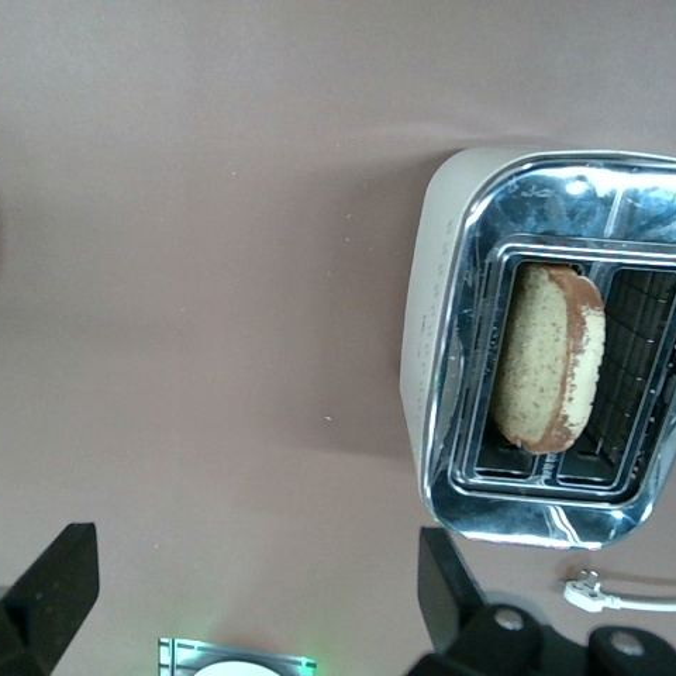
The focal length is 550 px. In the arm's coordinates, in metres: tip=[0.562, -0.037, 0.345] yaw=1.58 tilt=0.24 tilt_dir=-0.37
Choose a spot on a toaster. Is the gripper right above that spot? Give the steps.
Toaster: pixel (437, 324)
Where the gripper would land: (318, 278)
Error right in the picture ≈ 0.078 m
Error up in the picture ≈ 0.012 m (as if seen from straight overhead; perspective puts the point's pixel below the landing spot)
Picture right, in the arm's axes = (cos(yaw), sin(yaw)) = (cos(1.58), sin(1.58)) = (-0.009, 1.000)
Picture up, in the arm's axes = (-sin(yaw), cos(yaw)) = (-1.000, -0.009)
Move = error right * picture right + error up * picture up = 0.078 * (-0.009, 1.000) + 0.012 * (-1.000, -0.009) = (-0.013, 0.078) m
Target = tip + move = (0.562, -0.037) + (-0.013, 0.078) = (0.549, 0.041) m
Distance to move = sqrt((-0.013)^2 + 0.078^2) = 0.079 m
Lined up (within 0.02 m)? 0.079 >= 0.02, so no
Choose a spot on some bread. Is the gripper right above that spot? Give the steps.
Bread: pixel (545, 358)
Where the gripper would land: (318, 278)
Error right in the picture ≈ 0.132 m
Error up in the picture ≈ 0.004 m
Picture right, in the arm's axes = (cos(yaw), sin(yaw)) = (cos(1.58), sin(1.58)) = (-0.009, 1.000)
Picture up, in the arm's axes = (-sin(yaw), cos(yaw)) = (-1.000, -0.009)
Move = error right * picture right + error up * picture up = 0.132 * (-0.009, 1.000) + 0.004 * (-1.000, -0.009) = (-0.005, 0.132) m
Target = tip + move = (0.562, -0.037) + (-0.005, 0.132) = (0.557, 0.095) m
Distance to move = sqrt((-0.005)^2 + 0.132^2) = 0.132 m
Lined up (within 0.02 m)? 0.132 >= 0.02, so no
